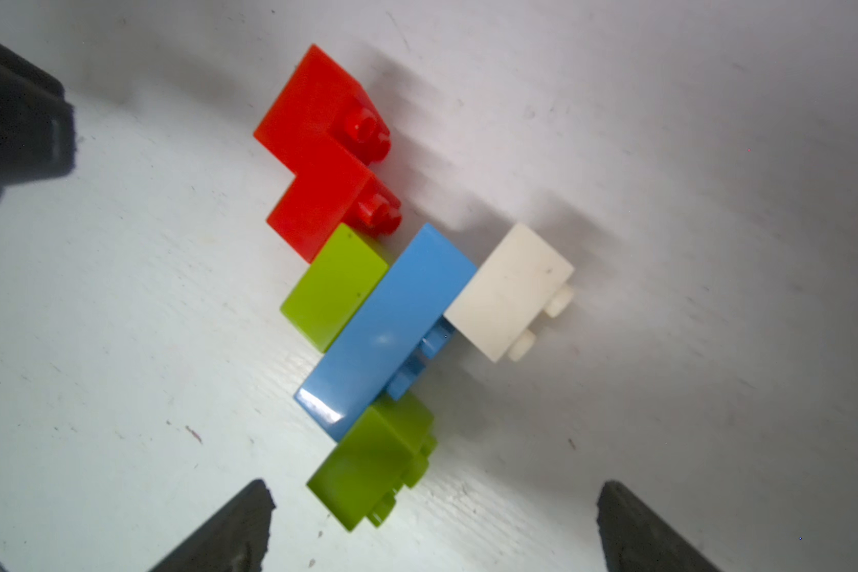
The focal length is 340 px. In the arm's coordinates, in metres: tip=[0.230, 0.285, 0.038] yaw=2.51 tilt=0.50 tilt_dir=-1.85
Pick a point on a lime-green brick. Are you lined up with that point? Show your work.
Lime-green brick: pixel (349, 267)
Where the gripper would land: (443, 452)
Gap right in the picture ≈ -0.024 m
Gap up in the picture ≈ 0.062 m
Picture right, in the arm's axes = (cos(yaw), sin(yaw)) = (cos(2.51), sin(2.51)) = (-0.807, 0.590)
Picture up, in the arm's axes = (-sin(yaw), cos(yaw)) = (-0.590, -0.807)
Move = gap right × picture right + gap up × picture up = -0.024 × (-0.807, 0.590) + 0.062 × (-0.590, -0.807) = (-0.017, -0.064) m
Goal = tip + move = (0.230, 0.285) + (-0.017, -0.064) = (0.213, 0.221) m
Distance to move = √((-0.017)² + (-0.064)²) = 0.066 m
Lined up (within 0.02 m)? 0.066 ≥ 0.02, so no
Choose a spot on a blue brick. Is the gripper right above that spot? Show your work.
Blue brick: pixel (397, 331)
Where the gripper would land: (443, 452)
Gap right in the picture ≈ -0.010 m
Gap up in the picture ≈ 0.044 m
Picture right, in the arm's axes = (cos(yaw), sin(yaw)) = (cos(2.51), sin(2.51)) = (-0.807, 0.590)
Picture up, in the arm's axes = (-sin(yaw), cos(yaw)) = (-0.590, -0.807)
Move = gap right × picture right + gap up × picture up = -0.010 × (-0.807, 0.590) + 0.044 × (-0.590, -0.807) = (-0.018, -0.041) m
Goal = tip + move = (0.230, 0.285) + (-0.018, -0.041) = (0.212, 0.244) m
Distance to move = √((-0.018)² + (-0.041)²) = 0.045 m
Lined up (within 0.02 m)? 0.045 ≥ 0.02, so no
